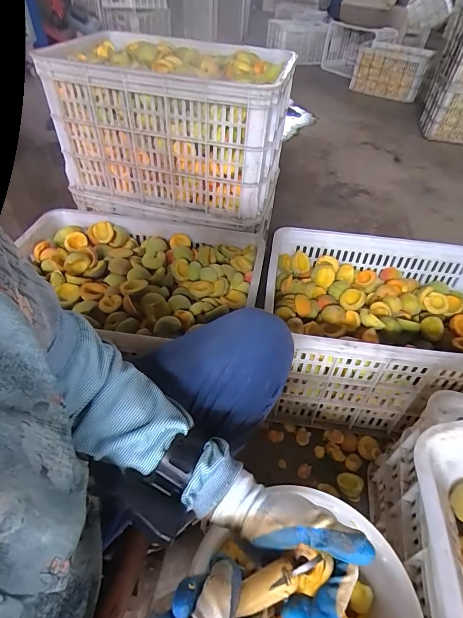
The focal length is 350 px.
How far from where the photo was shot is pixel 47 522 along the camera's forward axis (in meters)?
0.241

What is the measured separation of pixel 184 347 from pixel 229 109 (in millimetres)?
489

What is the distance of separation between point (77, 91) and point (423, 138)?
2.319 m

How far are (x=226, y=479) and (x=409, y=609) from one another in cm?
29.0

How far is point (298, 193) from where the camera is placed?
1.619 meters

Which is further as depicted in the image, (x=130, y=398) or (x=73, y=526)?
(x=130, y=398)

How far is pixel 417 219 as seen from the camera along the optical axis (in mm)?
1618

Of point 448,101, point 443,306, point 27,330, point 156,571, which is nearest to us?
point 27,330

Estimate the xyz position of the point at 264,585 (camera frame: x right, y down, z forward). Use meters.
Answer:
(0.027, 0.223, 0.284)

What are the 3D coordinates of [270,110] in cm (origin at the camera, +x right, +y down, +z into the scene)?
(7.5, -37.7, 67.2)

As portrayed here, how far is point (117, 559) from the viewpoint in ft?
1.432

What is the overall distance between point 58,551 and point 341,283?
746mm

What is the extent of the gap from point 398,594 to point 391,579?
16 millimetres

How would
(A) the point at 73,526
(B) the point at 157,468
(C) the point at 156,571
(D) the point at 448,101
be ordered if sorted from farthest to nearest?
1. (D) the point at 448,101
2. (C) the point at 156,571
3. (B) the point at 157,468
4. (A) the point at 73,526

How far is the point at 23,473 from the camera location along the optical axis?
0.241 m

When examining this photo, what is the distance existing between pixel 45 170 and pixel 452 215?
2012 millimetres

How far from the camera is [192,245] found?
0.838 m

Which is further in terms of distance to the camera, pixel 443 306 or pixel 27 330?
pixel 443 306

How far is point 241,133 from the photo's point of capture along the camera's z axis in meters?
0.716

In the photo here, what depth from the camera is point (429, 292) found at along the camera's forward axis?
0.827 meters

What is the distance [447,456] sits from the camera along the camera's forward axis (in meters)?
0.429

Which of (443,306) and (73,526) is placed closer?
(73,526)

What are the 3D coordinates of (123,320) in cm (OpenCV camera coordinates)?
(-20.0, 2.1, 65.0)
